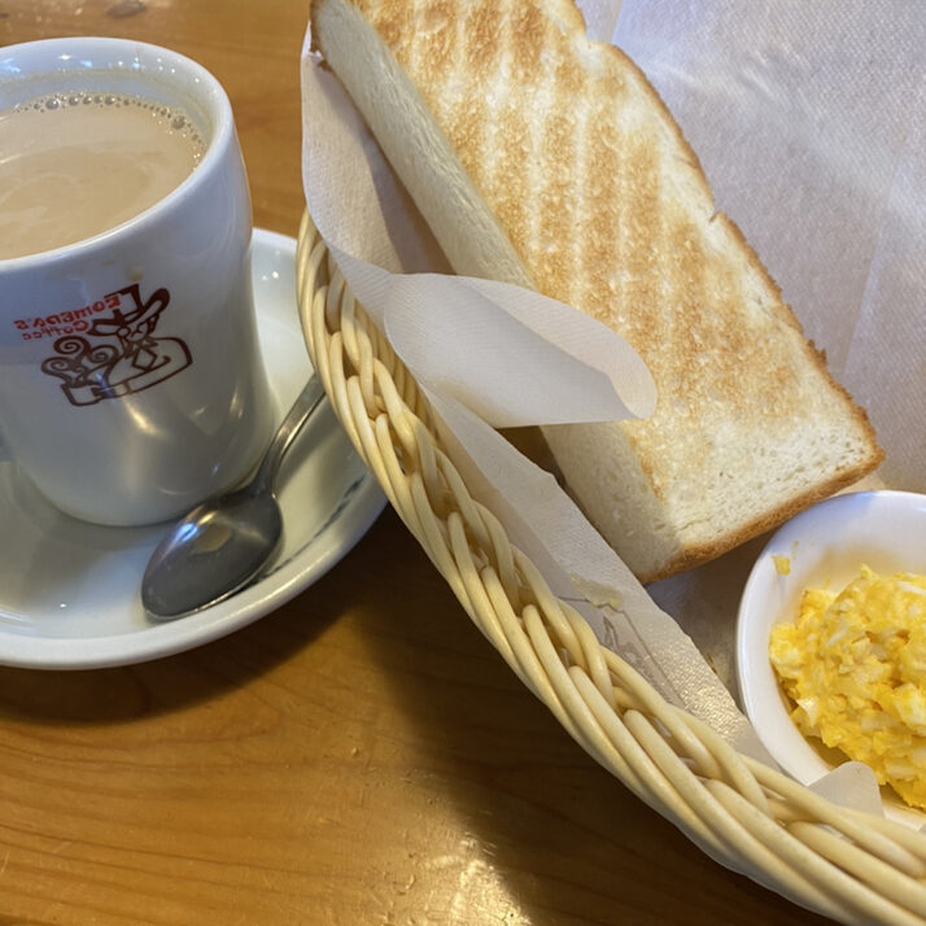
Prompt: need width of the metal spoon at <225, 532>
Response: 1.0 inches

Prompt: How far away does the metal spoon at <225, 532> sit from the point where this was shot?
Response: 15.3 inches

